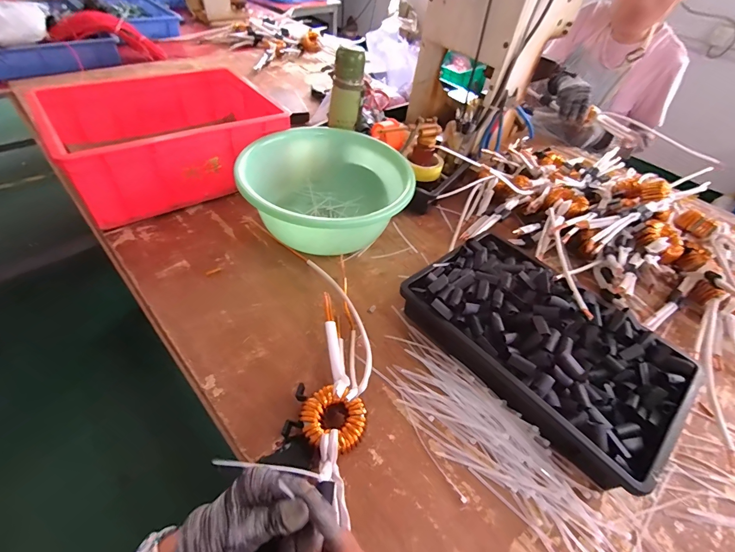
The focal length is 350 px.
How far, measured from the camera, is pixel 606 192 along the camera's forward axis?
72.4 centimetres

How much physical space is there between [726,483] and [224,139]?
0.894m

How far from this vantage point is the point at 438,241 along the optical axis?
2.323 feet

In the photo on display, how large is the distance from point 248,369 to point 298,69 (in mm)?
1145

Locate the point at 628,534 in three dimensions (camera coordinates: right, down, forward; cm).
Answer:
(28.9, 28.6, 39.3)

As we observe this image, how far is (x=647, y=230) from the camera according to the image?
648 millimetres

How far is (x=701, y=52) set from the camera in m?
1.883

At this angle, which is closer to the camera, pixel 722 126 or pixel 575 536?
pixel 575 536

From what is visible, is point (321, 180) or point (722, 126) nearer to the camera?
point (321, 180)

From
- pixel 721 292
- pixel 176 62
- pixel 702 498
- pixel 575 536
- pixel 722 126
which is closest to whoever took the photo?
pixel 575 536

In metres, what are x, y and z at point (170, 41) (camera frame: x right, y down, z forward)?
(-0.722, -0.856, 1.296)

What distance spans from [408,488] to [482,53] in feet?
2.648

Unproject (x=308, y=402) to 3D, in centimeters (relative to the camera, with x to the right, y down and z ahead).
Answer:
(-7.0, 14.9, 41.4)

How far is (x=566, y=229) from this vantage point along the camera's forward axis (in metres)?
0.664

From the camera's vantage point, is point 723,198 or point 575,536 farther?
point 723,198

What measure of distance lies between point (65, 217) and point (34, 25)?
801mm

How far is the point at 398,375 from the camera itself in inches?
19.54

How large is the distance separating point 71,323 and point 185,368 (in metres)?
1.253

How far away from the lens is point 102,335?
1398 millimetres

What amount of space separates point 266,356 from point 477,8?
78.0 centimetres

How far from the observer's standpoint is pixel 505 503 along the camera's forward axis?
15.89 inches

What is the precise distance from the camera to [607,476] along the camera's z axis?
396 mm

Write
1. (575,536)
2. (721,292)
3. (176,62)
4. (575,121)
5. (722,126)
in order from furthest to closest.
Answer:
(722,126)
(176,62)
(575,121)
(721,292)
(575,536)
